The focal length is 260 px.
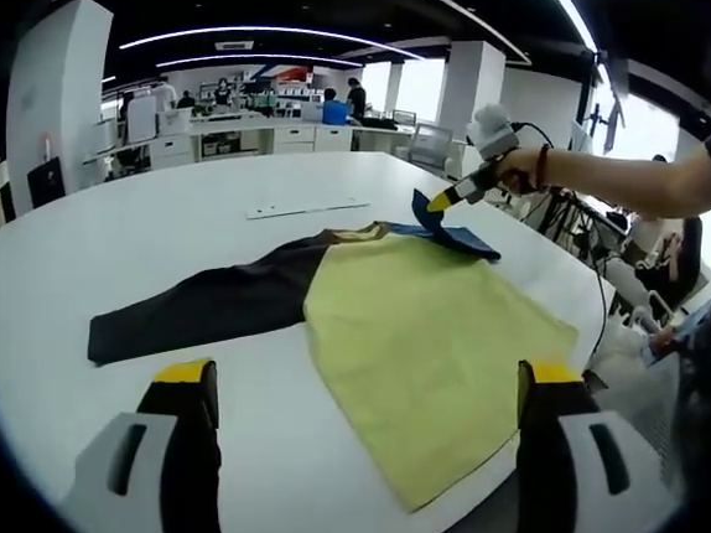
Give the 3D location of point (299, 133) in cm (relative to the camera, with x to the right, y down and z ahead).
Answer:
(-53.8, -123.8, 219.1)

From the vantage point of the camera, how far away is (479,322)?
1.080 feet

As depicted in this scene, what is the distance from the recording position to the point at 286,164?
0.892 m

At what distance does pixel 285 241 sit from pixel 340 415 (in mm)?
321

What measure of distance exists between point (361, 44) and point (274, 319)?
6905mm

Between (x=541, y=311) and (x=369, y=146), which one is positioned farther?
(x=369, y=146)

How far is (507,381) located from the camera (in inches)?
9.82

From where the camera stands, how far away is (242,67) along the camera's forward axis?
4488 millimetres

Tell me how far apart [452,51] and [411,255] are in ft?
16.197

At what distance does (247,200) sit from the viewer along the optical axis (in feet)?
1.939

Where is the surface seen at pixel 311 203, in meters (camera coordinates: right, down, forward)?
(-0.104, -0.146, 0.599)

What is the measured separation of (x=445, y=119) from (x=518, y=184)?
4576mm

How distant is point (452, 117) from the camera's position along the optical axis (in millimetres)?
3758

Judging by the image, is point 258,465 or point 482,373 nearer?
point 258,465

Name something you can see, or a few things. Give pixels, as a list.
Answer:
- big white counter (105, 248)

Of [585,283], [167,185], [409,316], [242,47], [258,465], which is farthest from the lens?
[242,47]

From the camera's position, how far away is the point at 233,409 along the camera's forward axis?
20.0 centimetres

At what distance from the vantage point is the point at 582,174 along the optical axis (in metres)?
0.220
